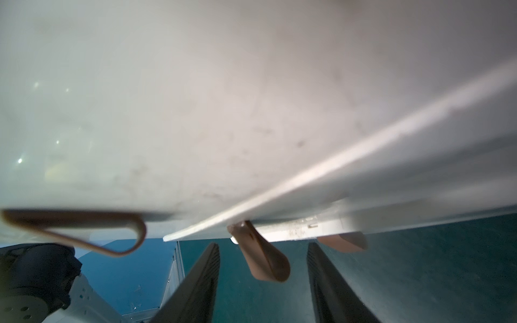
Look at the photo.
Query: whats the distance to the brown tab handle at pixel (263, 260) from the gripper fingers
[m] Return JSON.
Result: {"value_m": 0.004}
